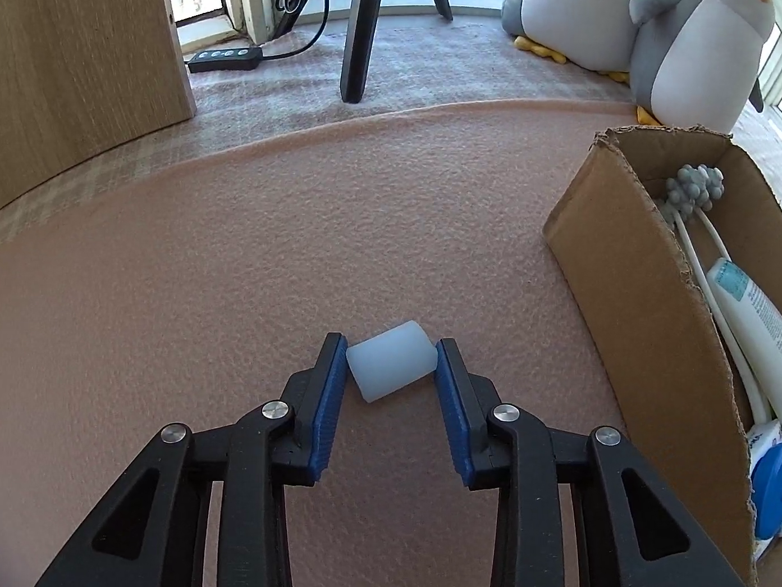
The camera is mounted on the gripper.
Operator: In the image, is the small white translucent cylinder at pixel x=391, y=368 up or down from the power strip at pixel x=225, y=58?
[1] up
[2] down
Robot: 2
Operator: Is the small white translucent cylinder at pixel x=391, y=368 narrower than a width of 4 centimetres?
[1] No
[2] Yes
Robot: 2
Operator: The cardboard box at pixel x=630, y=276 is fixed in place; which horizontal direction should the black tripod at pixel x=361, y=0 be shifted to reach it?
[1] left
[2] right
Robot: 2
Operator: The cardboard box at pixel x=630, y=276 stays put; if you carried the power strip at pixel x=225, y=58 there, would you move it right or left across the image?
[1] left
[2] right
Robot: 2
